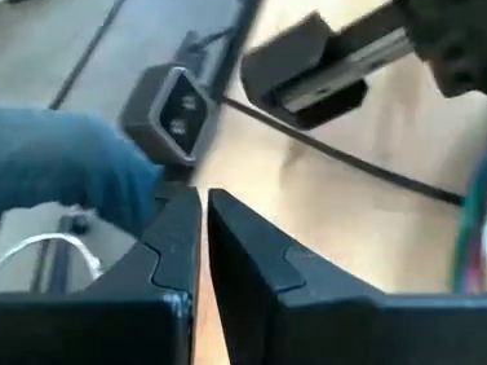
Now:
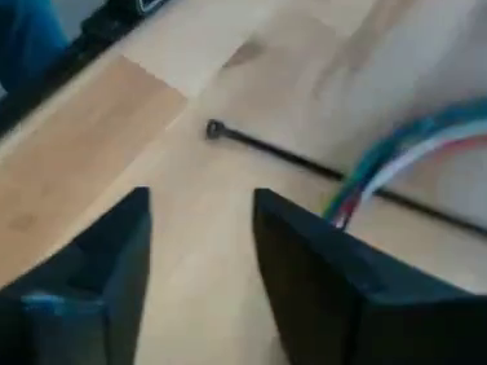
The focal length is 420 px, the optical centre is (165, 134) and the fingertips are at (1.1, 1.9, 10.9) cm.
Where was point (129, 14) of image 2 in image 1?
[182, 170]
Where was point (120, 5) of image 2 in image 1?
[171, 166]
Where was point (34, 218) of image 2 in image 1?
out of view
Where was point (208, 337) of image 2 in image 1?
out of view
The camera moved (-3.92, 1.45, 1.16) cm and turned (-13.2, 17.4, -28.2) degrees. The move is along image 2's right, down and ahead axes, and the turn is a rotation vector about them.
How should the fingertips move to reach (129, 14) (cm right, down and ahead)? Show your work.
Match in image 1: (182, 170)
Lens distortion: small
With the camera's turn undone = (182, 170) rotated by (13.2, -17.4, 28.2) degrees = (60, 47)
Shift in x = 60 − 129 = -69 px
Pixels from centre = 60 − 165 = -105 px
Depth = (focal length × move right − pixels from centre × move ahead) / shift = (420 × (-3.92) − (-105) × 1.16) / (-69) = (-1646.4 − (-121.8)) / (-69) = -1524.6 / (-69) = 22.1 cm
Right of the camera = (x − centre x) × depth / focal length = (129 − 165) × 22.1 / 420 = -1.9 cm
Down from the camera = (y − centre y) × depth / focal length = (14 − 134) × 22.1 / 420 = -6.3 cm
From the fingertips = (right, down, depth) − fingertips = (-1.9, -6.3, 22.1) − (1.1, 1.9, 10.9) = (-3.0, -8.2, 11.2) cm
Between the fingers? no
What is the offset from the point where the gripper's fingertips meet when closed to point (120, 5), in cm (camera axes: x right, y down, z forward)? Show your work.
Match in image 1: (171, 166)
Lens distortion: small
With the camera's turn undone = (171, 166) rotated by (13.2, -17.4, 28.2) degrees = (52, 38)
Shift in x = 52 − 120 = -68 px
Pixels from centre = 52 − 165 = -113 px
Depth = (focal length × move right − pixels from centre × move ahead) / shift = (420 × (-3.92) − (-113) × 1.16) / (-68) = (-1646.4 − (-131.08)) / (-68) = -1515.32 / (-68) = 22.3 cm
Right of the camera = (x − centre x) × depth / focal length = (120 − 165) × 22.3 / 420 = -2.4 cm
Down from the camera = (y − centre y) × depth / focal length = (5 − 134) × 22.3 / 420 = -6.8 cm
From the fingertips = (right, down, depth) − fingertips = (-2.4, -6.8, 22.3) − (1.1, 1.9, 10.9) = (-3.5, -8.7, 11.4) cm
Between the fingers? no
